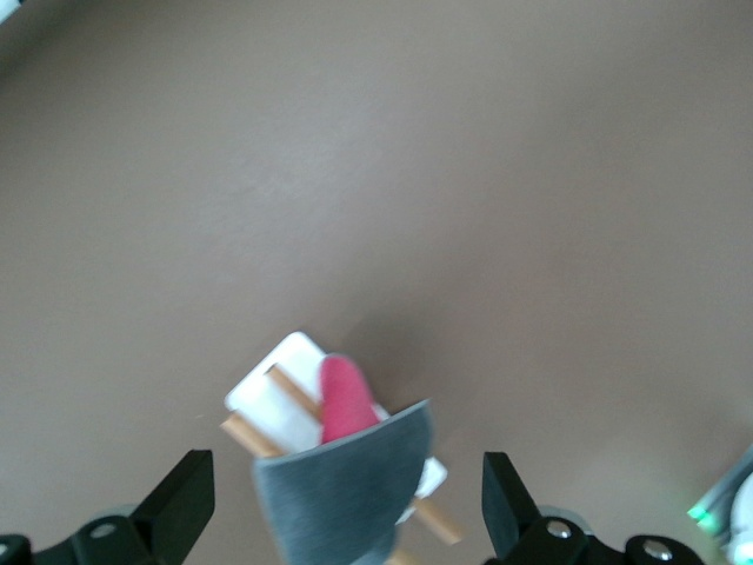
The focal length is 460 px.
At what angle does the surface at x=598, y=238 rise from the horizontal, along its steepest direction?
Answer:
0°
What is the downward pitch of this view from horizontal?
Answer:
81°
